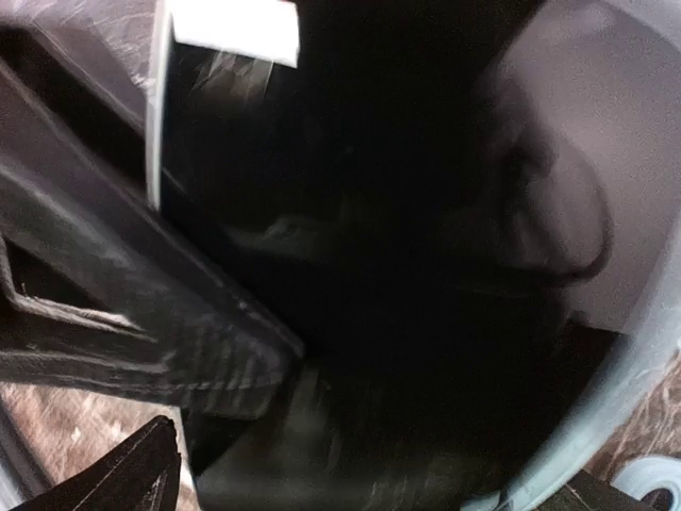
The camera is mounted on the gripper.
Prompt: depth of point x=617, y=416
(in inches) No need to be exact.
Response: 3

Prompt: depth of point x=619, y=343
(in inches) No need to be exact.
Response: 4

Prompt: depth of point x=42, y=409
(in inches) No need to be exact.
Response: 6

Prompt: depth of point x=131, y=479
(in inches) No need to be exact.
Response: 3

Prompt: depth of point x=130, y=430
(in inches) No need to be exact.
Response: 5

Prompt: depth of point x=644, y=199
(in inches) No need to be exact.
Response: 4

